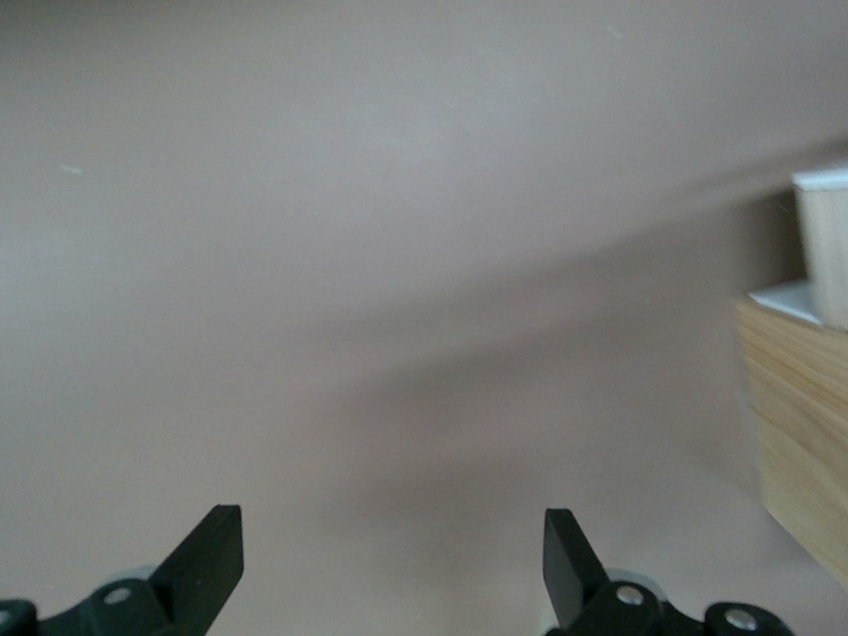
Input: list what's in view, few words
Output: gripper fingers, wooden box-like object, pale block-like object, plain surface
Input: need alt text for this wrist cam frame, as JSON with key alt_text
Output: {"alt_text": "Two gripper fingers in front of a plain shadowed surface, with wood-grain objects at the right edge"}
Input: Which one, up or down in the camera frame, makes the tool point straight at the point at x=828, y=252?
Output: Up
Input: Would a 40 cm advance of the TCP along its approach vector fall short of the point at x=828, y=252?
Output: No
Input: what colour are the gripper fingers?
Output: black
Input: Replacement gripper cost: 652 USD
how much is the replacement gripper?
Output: The replacement gripper costs 652 USD.
